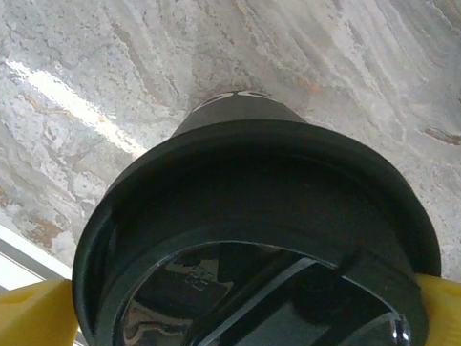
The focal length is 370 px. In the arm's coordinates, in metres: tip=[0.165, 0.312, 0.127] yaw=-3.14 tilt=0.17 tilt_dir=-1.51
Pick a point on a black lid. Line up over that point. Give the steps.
Black lid: pixel (250, 258)
Spot straight below the gripper: (236, 294)
Gap right in the picture ≈ 0.003 m
Gap up in the picture ≈ 0.017 m
Picture right, in the arm's axes = (cos(yaw), sin(yaw)) = (cos(-3.14), sin(-3.14)) = (-1.000, -0.002)
Picture up, in the arm's axes = (-sin(yaw), cos(yaw)) = (0.002, -1.000)
Move = gap right * picture right + gap up * picture up = 0.003 * (-1.000, -0.002) + 0.017 * (0.002, -1.000) = (-0.003, -0.017) m
Target = tip + move = (0.165, 0.312) + (-0.003, -0.017) = (0.162, 0.295) m
Length of the move = sqrt((-0.003)^2 + (-0.017)^2) = 0.017 m
Already lined up (within 0.02 m)? 0.017 < 0.02, so yes
